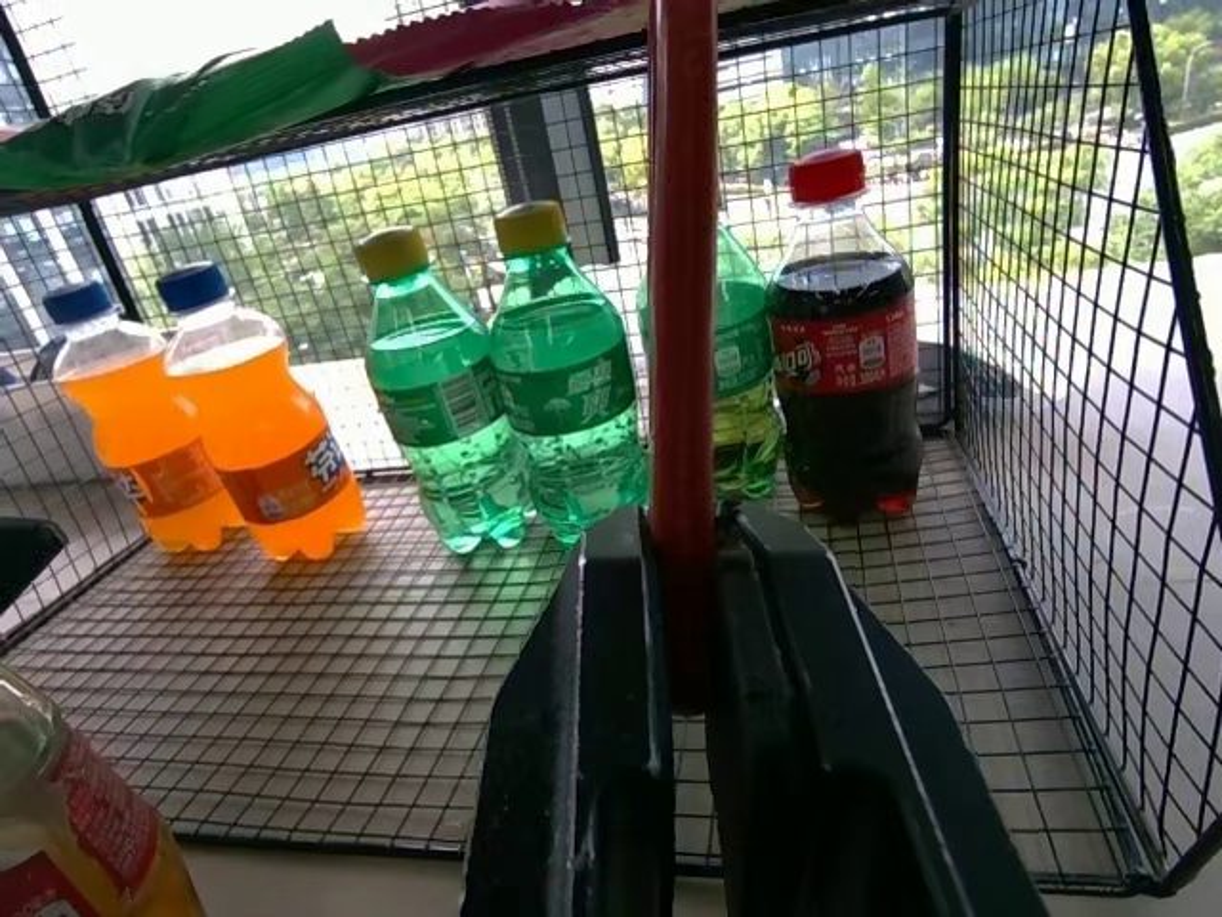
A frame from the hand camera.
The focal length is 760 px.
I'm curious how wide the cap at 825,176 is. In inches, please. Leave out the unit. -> 1.1
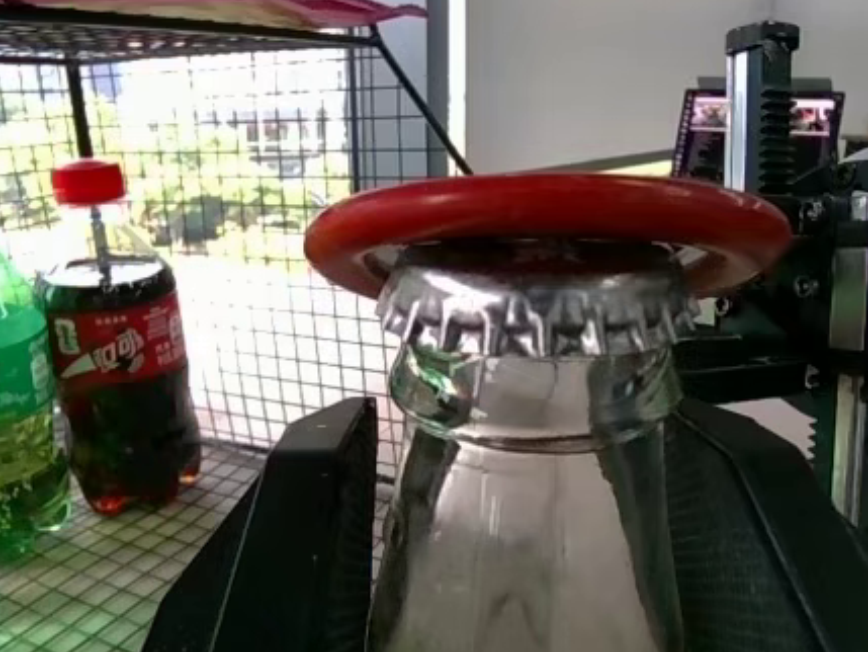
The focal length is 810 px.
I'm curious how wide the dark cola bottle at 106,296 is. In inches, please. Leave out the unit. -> 2.1
